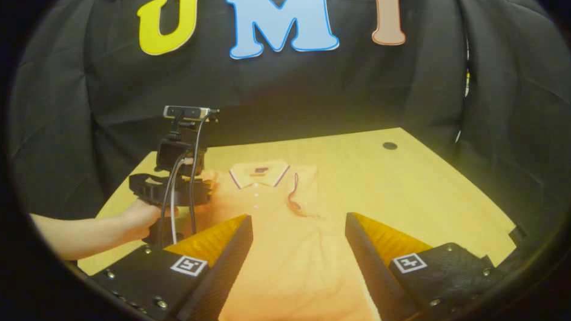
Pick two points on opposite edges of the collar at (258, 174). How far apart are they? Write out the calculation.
Physical span ~ 15.5 cm
Opposite edges: (231, 177), (285, 172)
Span in the image = sqrt((285 - 231)**2 + (177 - 172)**2) = 54 px
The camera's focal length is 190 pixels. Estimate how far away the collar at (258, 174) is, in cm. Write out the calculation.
Depth = focal length * physical span / span in the image = 190 * 15.5 / 54 = 54.5 cm
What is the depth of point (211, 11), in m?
0.47
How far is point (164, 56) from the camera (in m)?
0.50
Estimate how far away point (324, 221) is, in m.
0.37
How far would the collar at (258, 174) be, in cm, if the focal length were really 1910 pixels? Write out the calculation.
Depth = focal length * physical span / span in the image = 1910 * 15.5 / 54 = 548.2 cm
